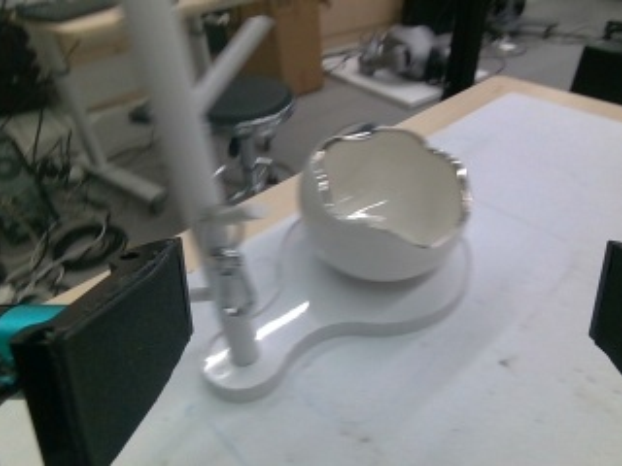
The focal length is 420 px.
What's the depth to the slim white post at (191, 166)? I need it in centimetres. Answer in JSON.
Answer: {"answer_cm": 19.3}
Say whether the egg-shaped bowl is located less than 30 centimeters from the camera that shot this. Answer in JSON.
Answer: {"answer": false}
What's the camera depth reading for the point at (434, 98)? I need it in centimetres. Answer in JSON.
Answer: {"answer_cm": 238.2}
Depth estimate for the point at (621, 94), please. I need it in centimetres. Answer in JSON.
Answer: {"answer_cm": 188.4}
